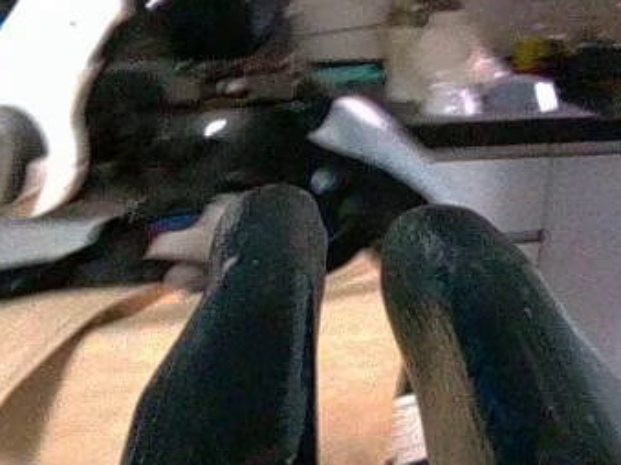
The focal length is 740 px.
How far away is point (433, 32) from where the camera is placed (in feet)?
3.26

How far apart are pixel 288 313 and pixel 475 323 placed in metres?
0.02

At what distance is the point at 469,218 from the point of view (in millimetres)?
92

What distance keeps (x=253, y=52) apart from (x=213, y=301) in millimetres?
574

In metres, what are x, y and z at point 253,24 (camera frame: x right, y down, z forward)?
(-0.048, -0.176, 0.617)

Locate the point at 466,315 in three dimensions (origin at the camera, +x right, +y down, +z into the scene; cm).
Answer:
(1.5, 0.8, 7.3)

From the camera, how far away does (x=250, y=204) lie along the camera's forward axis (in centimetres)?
10.0

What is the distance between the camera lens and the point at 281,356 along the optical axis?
2.72 inches

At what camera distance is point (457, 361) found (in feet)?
0.23

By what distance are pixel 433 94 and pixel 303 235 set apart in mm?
941

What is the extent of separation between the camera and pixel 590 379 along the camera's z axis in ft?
0.22

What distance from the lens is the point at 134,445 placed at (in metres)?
0.06

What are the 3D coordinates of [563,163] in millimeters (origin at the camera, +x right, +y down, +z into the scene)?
(303, -83, 889)

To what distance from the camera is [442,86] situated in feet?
3.26

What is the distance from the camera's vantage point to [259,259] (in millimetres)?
82
